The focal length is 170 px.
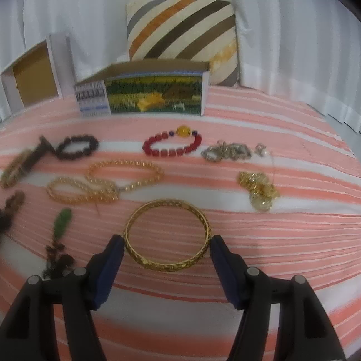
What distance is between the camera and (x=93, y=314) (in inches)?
3.09

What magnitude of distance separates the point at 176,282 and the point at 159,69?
18.85 inches

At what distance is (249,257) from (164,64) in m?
0.470

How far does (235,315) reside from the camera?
84 mm

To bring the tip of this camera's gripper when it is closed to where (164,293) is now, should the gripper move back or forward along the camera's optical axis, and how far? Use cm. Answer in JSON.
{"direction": "back", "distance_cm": 3.0}

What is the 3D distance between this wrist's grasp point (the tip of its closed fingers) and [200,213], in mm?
34

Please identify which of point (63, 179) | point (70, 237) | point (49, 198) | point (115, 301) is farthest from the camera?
point (63, 179)

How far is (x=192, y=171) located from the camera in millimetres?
187

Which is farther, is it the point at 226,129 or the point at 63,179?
the point at 226,129

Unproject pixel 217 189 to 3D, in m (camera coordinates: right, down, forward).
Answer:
(0.037, 0.009, 0.169)

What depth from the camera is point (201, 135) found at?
9.68 inches

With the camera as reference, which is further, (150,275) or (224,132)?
(224,132)

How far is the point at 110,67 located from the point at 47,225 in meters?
0.461

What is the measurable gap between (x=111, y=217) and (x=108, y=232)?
0.016 m

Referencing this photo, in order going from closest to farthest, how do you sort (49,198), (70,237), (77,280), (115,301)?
(77,280) → (115,301) → (70,237) → (49,198)

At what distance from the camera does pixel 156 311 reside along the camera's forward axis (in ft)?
0.282

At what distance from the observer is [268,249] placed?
0.119 meters

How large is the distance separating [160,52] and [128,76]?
29.2 centimetres

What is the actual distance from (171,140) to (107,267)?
0.625 feet

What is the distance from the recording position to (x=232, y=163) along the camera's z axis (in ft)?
0.654

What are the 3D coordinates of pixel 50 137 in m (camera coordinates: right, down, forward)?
(-0.265, -0.096, 0.268)

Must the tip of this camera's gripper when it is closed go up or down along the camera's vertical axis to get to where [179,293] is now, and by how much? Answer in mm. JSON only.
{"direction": "down", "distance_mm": 31}

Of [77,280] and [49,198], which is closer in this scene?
[77,280]

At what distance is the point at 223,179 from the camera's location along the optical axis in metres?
0.179

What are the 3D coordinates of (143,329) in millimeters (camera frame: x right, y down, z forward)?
(-21, 95, 76)

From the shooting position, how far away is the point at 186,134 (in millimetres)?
229

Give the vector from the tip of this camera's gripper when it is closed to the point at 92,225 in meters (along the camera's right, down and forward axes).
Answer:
(-0.069, -0.005, 0.007)
